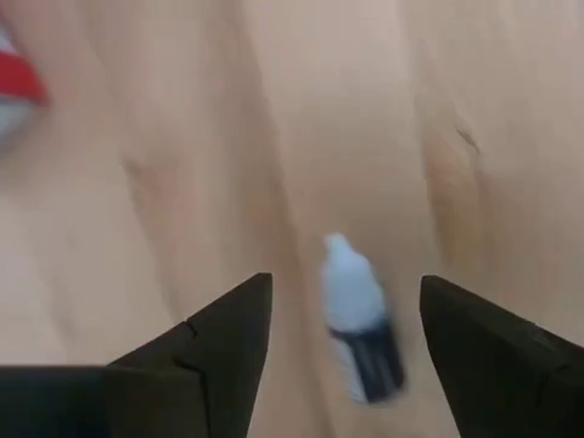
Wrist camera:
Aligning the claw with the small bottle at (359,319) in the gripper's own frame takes 0.2 centimeters to the right and 1.3 centimeters down.
